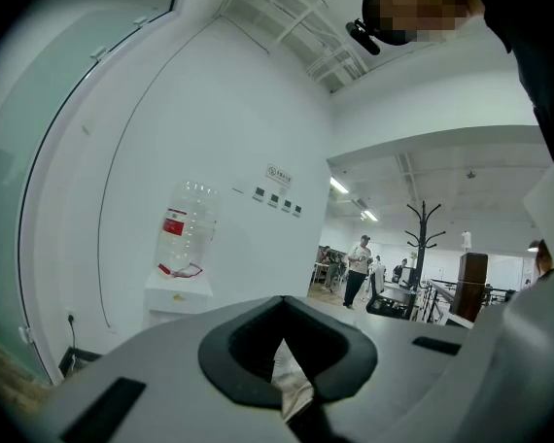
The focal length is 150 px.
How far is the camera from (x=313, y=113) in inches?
56.50

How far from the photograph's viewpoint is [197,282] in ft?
2.060

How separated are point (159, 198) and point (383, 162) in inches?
161.01

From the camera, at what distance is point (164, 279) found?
52.3cm

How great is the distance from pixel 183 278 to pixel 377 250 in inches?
226.95

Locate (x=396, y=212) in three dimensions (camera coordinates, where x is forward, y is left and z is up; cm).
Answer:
(447.3, -436.4, 37.5)

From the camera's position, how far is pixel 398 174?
3028mm

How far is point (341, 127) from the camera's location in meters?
1.525

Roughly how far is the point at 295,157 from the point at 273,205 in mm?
512

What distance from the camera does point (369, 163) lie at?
3134 millimetres

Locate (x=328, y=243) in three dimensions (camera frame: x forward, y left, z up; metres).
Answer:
(4.122, -1.498, -0.640)

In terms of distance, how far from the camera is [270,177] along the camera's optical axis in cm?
109.8

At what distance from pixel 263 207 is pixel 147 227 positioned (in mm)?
738

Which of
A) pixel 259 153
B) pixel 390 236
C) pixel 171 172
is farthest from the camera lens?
pixel 390 236

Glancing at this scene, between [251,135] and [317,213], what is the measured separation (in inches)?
35.92

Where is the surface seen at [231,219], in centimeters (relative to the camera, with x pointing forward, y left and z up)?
(91.9, 29.0, 1.6)

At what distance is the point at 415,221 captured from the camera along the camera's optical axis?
400.3 centimetres

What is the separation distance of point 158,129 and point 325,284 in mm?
4113

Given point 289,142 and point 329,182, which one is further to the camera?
point 329,182

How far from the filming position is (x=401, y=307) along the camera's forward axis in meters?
1.716

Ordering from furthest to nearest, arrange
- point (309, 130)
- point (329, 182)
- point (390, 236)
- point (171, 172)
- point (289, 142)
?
point (390, 236) → point (329, 182) → point (309, 130) → point (289, 142) → point (171, 172)

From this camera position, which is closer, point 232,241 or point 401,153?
point 232,241

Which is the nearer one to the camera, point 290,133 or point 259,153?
point 259,153
